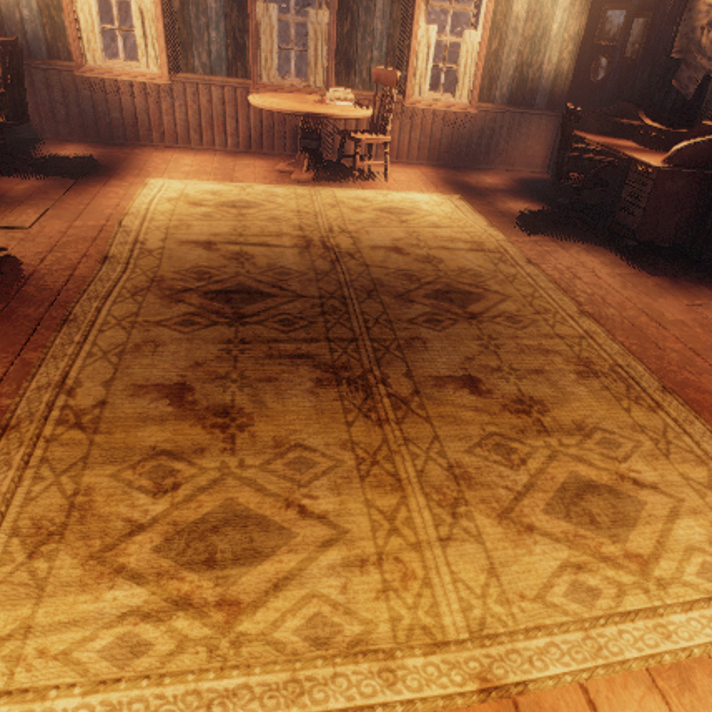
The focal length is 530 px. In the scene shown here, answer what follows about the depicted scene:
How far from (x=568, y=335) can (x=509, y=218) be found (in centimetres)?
279

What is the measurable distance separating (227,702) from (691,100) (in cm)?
657

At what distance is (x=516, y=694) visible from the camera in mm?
1545

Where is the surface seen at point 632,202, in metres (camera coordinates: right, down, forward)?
(2.81, -1.54, 5.25)

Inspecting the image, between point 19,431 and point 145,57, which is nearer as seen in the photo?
point 19,431

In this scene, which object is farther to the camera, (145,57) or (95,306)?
(145,57)

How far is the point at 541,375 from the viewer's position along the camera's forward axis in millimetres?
3073

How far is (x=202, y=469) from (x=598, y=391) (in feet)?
7.13

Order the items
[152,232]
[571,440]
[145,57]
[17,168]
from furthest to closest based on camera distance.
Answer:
[145,57] → [17,168] → [152,232] → [571,440]

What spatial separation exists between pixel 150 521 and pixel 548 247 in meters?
4.49

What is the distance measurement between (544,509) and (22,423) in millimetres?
2301

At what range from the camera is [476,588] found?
72.6 inches

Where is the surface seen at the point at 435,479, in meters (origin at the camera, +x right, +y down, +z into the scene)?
(0.35, 0.55, 2.29)

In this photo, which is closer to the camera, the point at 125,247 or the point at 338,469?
the point at 338,469

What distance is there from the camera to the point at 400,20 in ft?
22.7

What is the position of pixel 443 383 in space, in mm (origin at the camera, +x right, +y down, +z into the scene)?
(494, 158, 2925)

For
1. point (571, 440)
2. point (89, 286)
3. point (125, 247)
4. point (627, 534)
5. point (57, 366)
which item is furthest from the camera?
point (125, 247)

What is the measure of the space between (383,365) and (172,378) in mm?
1123

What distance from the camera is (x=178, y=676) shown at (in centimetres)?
155

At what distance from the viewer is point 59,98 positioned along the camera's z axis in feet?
22.4

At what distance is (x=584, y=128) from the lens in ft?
20.5

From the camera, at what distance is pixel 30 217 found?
4.65 m

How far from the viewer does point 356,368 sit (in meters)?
2.99
